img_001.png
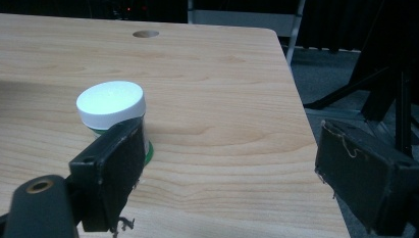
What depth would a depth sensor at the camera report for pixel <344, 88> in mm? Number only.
1192
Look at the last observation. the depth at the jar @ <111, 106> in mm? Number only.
132
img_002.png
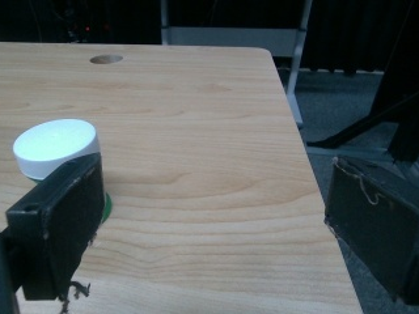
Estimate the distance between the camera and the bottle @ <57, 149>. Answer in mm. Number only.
131
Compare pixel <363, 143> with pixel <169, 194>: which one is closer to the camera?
pixel <169, 194>
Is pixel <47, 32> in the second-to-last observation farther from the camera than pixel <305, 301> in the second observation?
Yes.
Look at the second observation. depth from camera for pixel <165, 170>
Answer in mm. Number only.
209
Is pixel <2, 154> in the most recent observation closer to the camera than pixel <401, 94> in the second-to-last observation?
Yes.
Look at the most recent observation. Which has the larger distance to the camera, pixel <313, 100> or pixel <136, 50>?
pixel <313, 100>
